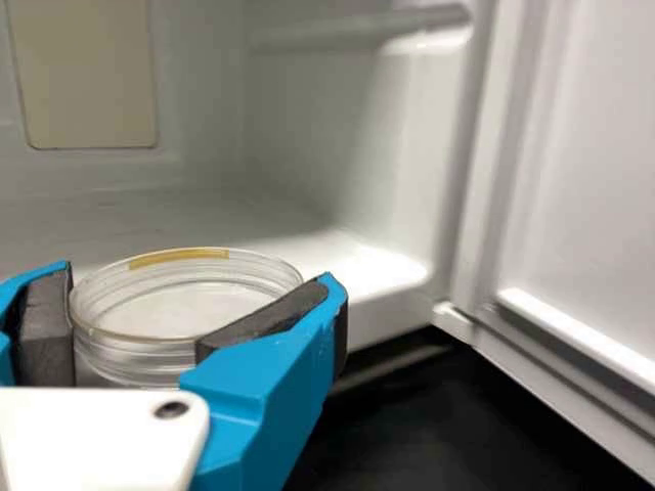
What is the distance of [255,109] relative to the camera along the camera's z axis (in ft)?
1.393

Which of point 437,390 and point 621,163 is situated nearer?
point 621,163

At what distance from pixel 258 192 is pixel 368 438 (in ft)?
0.833

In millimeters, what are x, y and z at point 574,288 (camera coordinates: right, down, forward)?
(106, 20, 196)

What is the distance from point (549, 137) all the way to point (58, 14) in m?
0.358

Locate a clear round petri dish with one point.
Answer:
(175,308)

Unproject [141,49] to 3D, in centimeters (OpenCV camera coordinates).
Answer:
(-15.3, -16.1, 39.0)

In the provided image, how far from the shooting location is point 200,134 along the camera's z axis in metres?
0.434

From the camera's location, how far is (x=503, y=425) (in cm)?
25.5

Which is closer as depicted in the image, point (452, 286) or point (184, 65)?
point (452, 286)

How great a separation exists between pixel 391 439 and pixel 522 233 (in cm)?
12.5

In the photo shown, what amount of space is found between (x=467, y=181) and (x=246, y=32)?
0.270 m

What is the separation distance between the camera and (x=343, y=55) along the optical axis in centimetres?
30.4

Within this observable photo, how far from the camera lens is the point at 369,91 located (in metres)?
0.285

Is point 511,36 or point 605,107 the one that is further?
point 511,36

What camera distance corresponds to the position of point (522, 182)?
0.214m

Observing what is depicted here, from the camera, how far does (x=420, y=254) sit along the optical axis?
10.79 inches

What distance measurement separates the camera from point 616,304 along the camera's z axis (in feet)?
0.586
